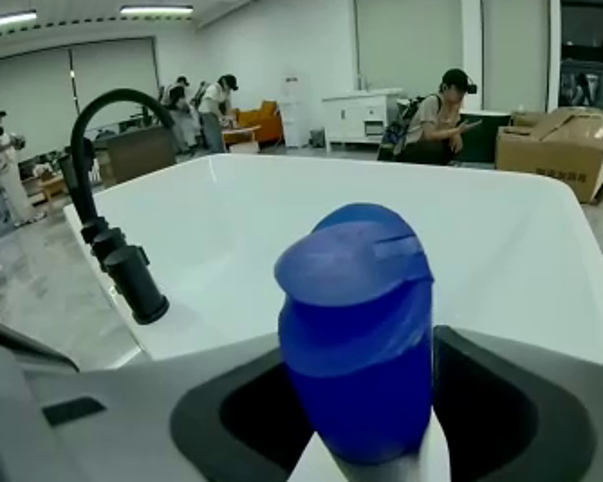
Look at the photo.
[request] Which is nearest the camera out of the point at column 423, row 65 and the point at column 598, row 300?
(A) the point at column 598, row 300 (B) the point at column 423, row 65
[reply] (A) the point at column 598, row 300
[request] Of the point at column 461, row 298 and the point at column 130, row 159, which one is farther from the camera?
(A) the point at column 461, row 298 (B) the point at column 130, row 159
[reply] (B) the point at column 130, row 159
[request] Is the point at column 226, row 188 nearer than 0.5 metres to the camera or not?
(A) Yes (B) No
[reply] (B) No
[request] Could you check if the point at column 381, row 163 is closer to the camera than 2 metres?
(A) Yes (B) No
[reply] (A) Yes
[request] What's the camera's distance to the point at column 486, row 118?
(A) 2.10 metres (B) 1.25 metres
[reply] (A) 2.10 metres
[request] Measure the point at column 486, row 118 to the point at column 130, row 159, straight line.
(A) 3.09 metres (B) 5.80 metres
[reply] (A) 3.09 metres
